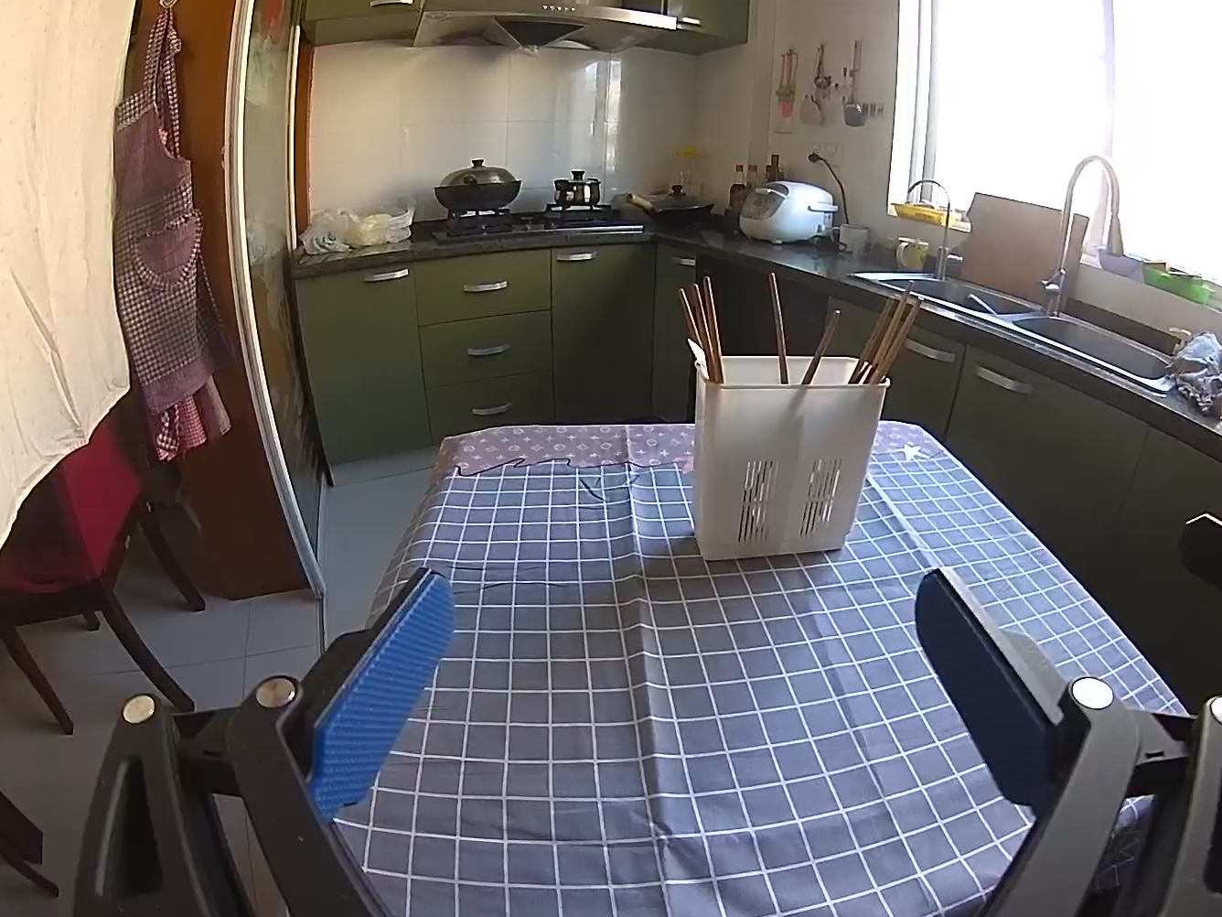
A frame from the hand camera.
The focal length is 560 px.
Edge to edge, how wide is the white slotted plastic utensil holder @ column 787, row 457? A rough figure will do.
around 14 cm
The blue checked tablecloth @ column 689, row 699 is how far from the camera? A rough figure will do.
around 33 cm
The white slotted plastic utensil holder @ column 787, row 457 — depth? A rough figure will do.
around 42 cm
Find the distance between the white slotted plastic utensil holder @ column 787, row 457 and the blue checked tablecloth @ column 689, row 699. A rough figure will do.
around 19 cm
